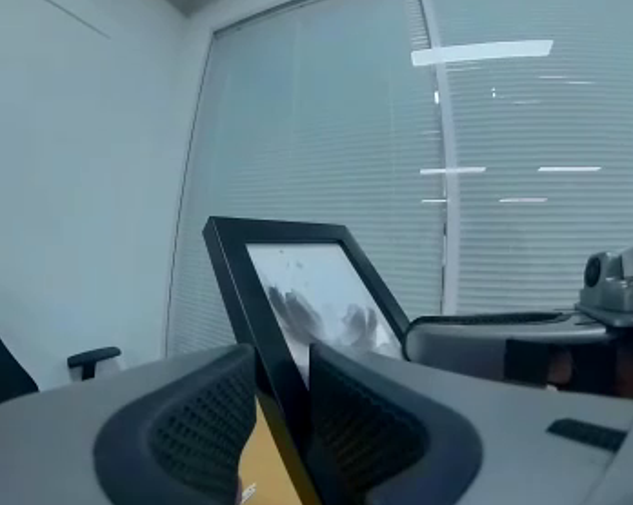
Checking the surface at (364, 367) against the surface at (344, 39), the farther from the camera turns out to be the surface at (344, 39).
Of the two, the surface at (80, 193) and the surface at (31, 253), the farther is the surface at (80, 193).
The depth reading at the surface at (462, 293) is 0.80 metres.
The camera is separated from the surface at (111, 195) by 1.09 metres.
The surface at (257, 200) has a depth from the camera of 1.08 metres.
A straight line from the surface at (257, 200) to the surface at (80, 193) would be 0.81 metres long.
